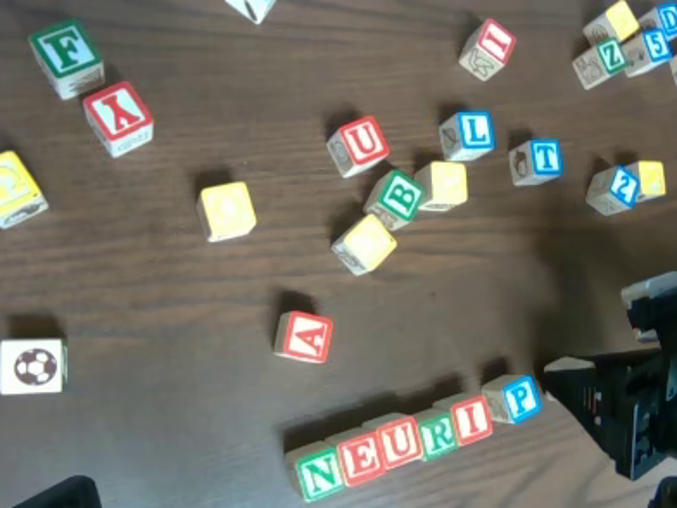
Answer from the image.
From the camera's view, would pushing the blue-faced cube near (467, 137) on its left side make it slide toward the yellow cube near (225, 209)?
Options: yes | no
no
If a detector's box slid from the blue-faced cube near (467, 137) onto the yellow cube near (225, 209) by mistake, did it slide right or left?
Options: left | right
left
